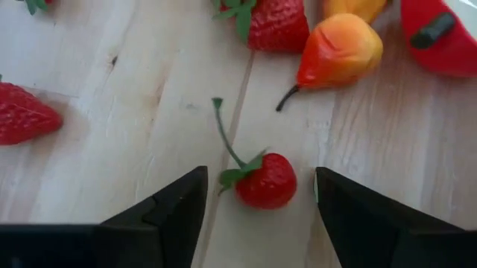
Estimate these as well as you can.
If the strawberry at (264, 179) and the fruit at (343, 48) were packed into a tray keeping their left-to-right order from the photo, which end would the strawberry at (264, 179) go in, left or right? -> left
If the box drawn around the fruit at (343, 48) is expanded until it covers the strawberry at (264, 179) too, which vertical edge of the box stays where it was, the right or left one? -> right
